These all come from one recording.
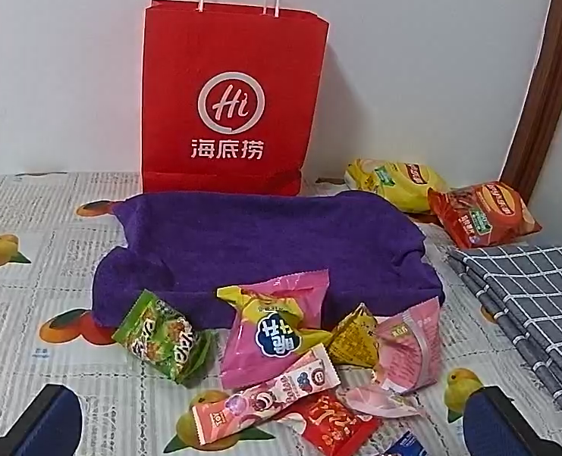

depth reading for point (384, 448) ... 342 millimeters
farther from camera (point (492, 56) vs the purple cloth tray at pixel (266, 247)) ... point (492, 56)
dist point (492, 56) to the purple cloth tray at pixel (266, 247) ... 545 millimeters
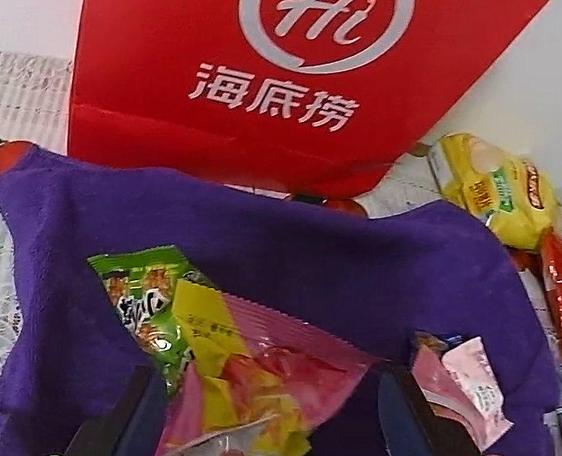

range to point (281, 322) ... 200 millimeters
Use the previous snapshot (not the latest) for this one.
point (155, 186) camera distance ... 624 millimeters
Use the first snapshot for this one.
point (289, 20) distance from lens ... 531 millimeters
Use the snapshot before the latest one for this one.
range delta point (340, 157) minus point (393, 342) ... 409 millimeters
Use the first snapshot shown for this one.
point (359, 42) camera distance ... 682 millimeters
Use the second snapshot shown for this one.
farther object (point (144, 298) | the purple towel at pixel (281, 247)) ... the purple towel at pixel (281, 247)
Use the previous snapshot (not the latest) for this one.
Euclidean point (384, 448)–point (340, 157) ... 538 millimeters
